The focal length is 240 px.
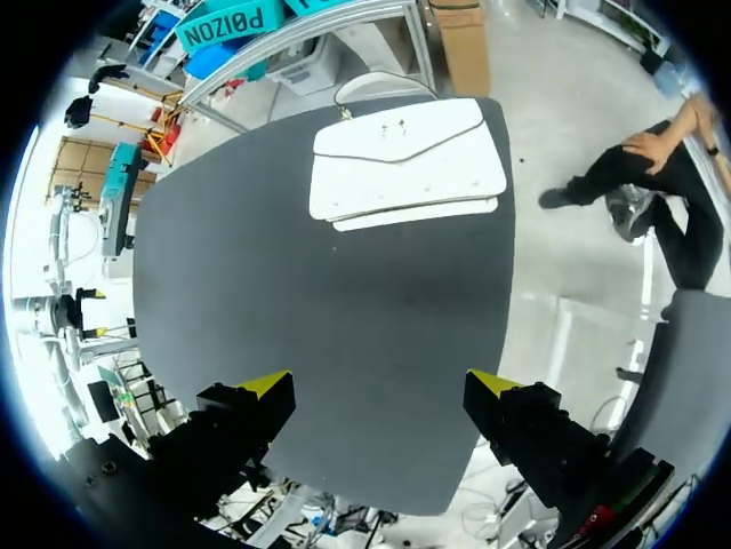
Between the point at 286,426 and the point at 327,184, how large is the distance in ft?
1.260

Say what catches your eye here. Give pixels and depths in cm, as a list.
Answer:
- strap (383, 77): 26.3 cm
- bag (410, 160): 21.0 cm
- table (321, 297): 31.2 cm

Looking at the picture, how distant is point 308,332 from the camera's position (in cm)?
32.0

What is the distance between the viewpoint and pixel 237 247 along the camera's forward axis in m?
0.361

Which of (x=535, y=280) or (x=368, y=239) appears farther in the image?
(x=535, y=280)

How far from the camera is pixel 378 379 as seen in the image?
0.291 m

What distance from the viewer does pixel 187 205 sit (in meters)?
0.423

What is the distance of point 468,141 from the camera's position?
19.3cm

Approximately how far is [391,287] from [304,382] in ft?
0.639

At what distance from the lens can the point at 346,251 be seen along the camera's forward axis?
11.77 inches

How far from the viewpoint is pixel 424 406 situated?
0.900ft

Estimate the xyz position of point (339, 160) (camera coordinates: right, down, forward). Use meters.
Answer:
(-0.041, -0.131, 0.232)

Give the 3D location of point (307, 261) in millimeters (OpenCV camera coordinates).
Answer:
(-95, -30, 316)

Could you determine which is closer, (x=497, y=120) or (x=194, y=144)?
(x=497, y=120)

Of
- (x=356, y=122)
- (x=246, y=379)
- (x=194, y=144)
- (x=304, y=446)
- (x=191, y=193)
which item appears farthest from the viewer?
(x=194, y=144)

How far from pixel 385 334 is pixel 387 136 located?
0.224m

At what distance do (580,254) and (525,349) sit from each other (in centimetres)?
49.9

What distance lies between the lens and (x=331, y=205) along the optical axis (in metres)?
0.233
